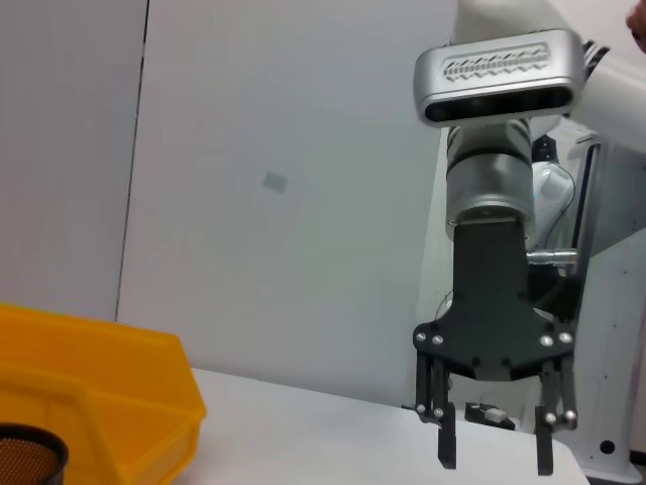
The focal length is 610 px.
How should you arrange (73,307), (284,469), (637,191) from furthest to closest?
1. (637,191)
2. (73,307)
3. (284,469)

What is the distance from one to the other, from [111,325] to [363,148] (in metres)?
0.40

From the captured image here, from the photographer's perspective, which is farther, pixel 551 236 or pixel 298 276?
pixel 551 236

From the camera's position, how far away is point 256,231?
2.652 ft

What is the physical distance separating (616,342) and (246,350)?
59.31 inches

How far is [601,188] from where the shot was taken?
1.85 m

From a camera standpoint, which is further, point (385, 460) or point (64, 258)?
point (64, 258)

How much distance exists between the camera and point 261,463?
0.57 meters

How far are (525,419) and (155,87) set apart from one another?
5.877ft

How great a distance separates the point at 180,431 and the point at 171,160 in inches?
17.14

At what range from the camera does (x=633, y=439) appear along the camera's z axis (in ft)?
7.08

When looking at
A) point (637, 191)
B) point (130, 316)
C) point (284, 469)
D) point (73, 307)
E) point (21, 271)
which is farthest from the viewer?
point (637, 191)

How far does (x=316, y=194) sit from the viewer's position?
0.79 m

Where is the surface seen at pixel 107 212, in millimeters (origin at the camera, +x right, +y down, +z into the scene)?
(-265, -42, 784)

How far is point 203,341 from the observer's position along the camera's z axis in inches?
32.69

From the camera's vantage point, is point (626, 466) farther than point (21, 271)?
Yes

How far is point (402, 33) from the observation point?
763 millimetres

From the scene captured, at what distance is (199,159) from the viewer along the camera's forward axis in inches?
31.90

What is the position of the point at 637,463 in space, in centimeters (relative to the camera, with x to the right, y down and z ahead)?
(112.9, 76.7, 217.7)

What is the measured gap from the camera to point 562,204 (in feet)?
5.93

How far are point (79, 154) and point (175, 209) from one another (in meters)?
0.15

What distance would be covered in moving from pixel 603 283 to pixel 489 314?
1736mm

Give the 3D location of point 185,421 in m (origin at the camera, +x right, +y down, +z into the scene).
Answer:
(-0.104, 0.140, 0.491)
